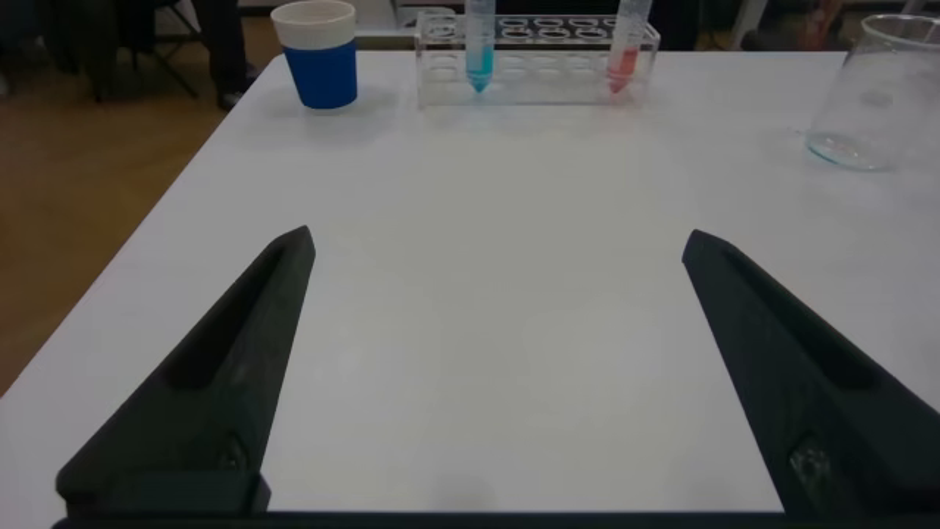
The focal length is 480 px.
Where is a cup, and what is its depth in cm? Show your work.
Position in the image: (328, 41)
Opposite edges: (285, 55), (354, 54)
Apparent span = √((354 - 285)² + (55 - 54)²) = 69 px
True span ≈ 6.4 cm
Depth = focal length · true span / apparent span = 480 · 6.4 / 69 = 44.5 cm
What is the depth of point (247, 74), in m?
2.175
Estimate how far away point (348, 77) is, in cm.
46.9
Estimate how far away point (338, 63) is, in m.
0.450
